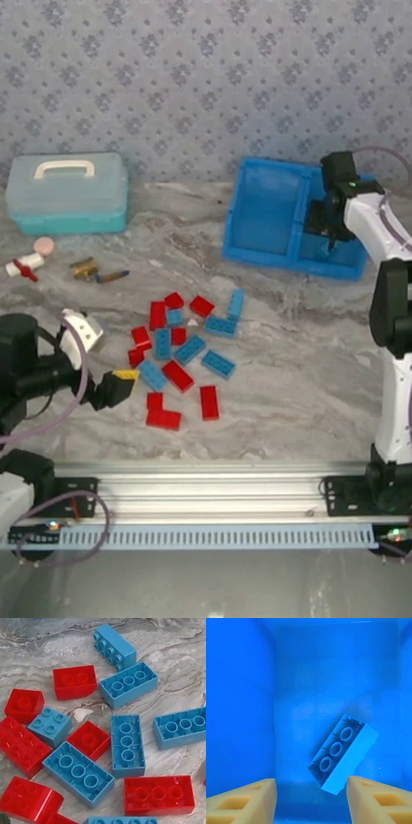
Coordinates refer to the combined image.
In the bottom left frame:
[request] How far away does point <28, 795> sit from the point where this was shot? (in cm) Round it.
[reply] The camera is 29 cm from point <28, 795>.
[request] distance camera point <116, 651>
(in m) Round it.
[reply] Point <116, 651> sits about 0.38 m away.
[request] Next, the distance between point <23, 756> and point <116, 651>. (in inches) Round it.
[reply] Roughly 7 in.
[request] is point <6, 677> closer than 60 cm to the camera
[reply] Yes.
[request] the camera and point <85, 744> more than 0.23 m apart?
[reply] Yes.
